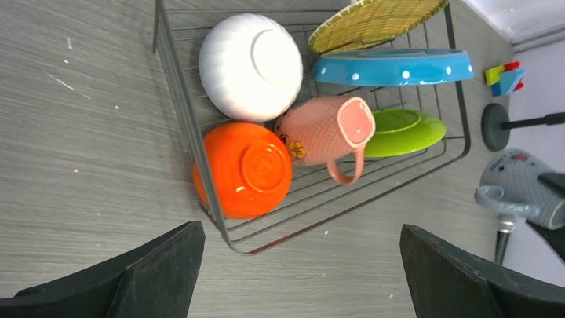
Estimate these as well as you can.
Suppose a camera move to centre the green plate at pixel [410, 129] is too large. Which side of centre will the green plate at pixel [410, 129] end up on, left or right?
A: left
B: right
A
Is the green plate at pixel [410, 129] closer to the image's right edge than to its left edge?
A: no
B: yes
B
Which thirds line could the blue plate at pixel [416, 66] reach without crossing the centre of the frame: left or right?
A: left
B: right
B
